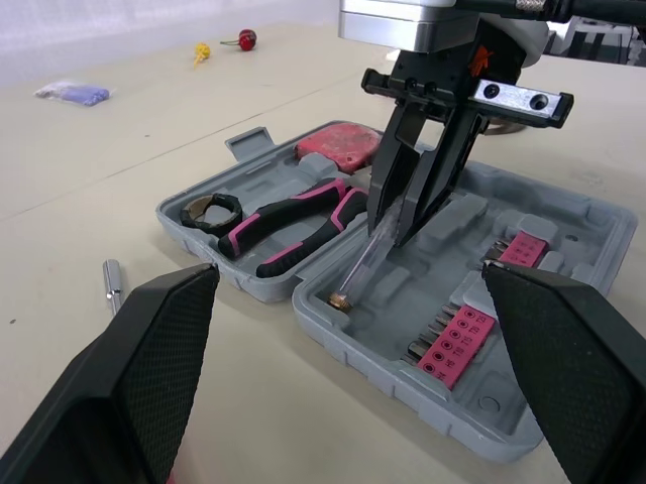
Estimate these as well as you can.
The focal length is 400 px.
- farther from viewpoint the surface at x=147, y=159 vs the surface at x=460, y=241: The surface at x=147, y=159.
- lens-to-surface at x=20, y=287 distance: 239 mm.
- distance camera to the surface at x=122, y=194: 323 mm.
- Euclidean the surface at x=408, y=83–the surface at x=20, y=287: 253 mm.
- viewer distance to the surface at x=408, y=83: 183 mm.
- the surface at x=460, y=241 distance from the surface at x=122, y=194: 264 mm.
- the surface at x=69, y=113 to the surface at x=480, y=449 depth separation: 347 mm.
